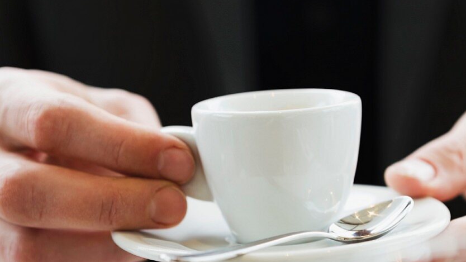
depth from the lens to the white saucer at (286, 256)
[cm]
27.0 centimeters
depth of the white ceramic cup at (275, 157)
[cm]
30.4 centimeters
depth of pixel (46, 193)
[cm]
32.3 centimeters
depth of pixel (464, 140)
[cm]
39.3 centimeters
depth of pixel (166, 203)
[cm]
32.0 centimeters
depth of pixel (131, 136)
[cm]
32.1 centimeters
